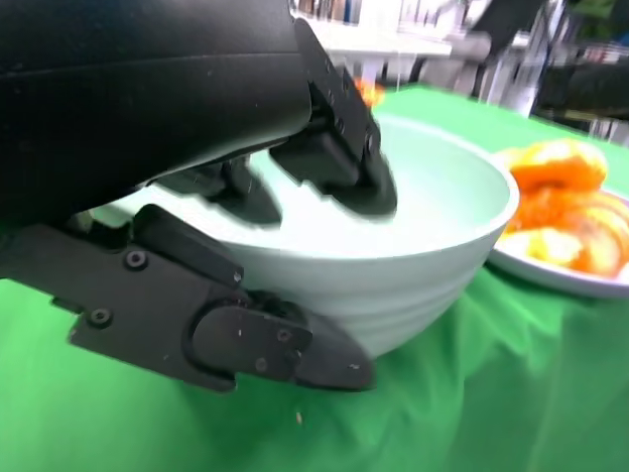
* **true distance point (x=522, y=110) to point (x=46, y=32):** 285.4 cm
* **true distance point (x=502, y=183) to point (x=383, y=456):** 15.1 cm
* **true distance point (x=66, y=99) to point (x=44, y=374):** 17.3 cm
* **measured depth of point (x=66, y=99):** 6.3 cm
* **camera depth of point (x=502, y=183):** 21.3 cm
